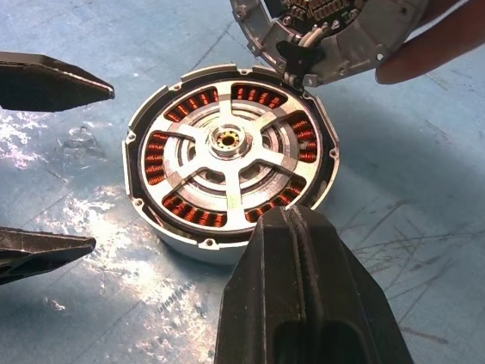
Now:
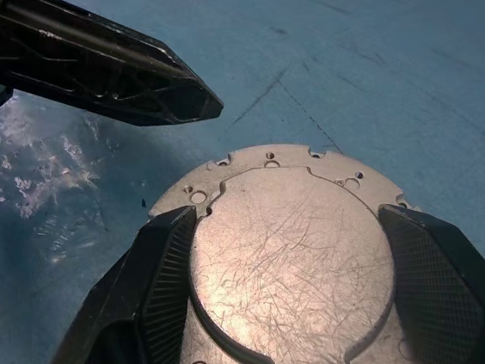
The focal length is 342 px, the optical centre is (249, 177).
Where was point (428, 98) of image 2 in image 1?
hidden
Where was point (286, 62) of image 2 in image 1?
[232, 16]
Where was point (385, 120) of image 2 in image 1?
hidden
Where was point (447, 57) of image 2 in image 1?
out of view
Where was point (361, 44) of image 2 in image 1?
out of view
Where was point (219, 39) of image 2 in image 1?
[173, 4]
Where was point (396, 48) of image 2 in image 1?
out of view
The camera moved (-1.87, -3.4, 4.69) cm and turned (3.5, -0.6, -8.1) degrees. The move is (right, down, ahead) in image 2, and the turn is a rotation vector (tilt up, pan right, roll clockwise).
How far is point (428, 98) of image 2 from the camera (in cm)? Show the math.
In image 1: hidden, so can't triangulate
Depth by eye: about 21.9 cm
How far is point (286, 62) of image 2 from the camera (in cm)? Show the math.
In image 1: (232, 16)
Lens distortion: small
Without the rotation = (232, 16) rotated by (-3.5, 0.6, 8.1) degrees = (257, 40)
Shift in x = 257 - 286 = -29 px
Pixels from centre = 257 - 249 = 8 px
Depth = (focal length * move right - pixels from centre * move ahead) / shift = (342 * (-1.87) - 8 * 4.69) / (-29) = (-639.54 - 37.52) / (-29) = -677.06 / (-29) = 23.3 cm
